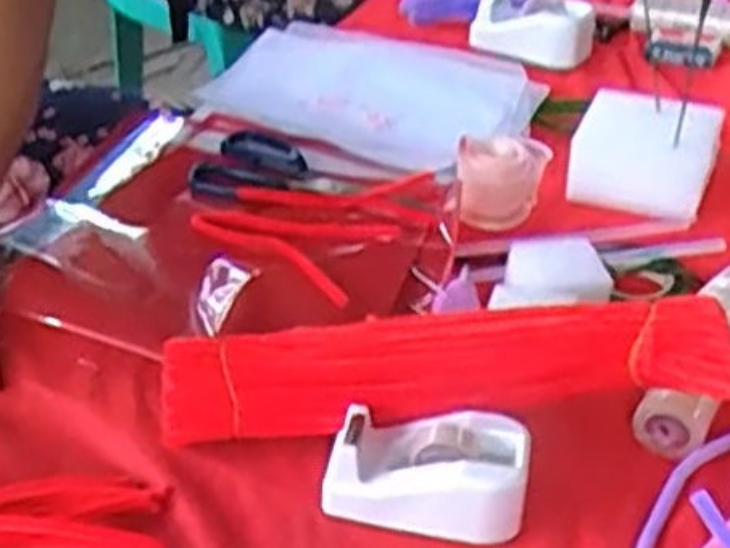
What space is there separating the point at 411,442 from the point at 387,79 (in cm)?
42.8

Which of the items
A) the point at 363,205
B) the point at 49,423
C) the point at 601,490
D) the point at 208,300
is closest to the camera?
the point at 601,490

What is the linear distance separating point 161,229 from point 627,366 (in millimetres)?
383

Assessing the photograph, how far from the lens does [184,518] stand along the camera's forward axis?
1.849 ft

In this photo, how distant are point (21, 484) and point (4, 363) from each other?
0.112 meters

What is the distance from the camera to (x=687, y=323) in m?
0.553

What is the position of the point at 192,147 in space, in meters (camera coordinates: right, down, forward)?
(-0.141, -0.104, 0.885)

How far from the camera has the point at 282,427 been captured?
0.585m

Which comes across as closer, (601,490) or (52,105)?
(601,490)

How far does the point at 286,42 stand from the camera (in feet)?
3.168

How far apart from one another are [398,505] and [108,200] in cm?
41.4

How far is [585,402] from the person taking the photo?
600 millimetres

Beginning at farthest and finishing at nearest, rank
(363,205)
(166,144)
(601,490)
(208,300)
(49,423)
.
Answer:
(166,144)
(363,205)
(208,300)
(49,423)
(601,490)

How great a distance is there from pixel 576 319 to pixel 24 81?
1.333ft

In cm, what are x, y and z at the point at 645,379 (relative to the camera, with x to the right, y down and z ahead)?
(14.3, 5.4, 55.4)

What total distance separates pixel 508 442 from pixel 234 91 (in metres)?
0.498

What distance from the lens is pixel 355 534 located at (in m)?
0.550

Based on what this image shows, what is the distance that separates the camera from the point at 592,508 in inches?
21.76

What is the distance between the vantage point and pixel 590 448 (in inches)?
23.08

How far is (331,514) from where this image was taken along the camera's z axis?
554mm

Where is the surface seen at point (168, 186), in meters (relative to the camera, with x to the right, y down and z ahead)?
(-0.156, -0.070, 0.853)

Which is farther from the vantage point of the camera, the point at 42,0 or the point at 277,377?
the point at 42,0
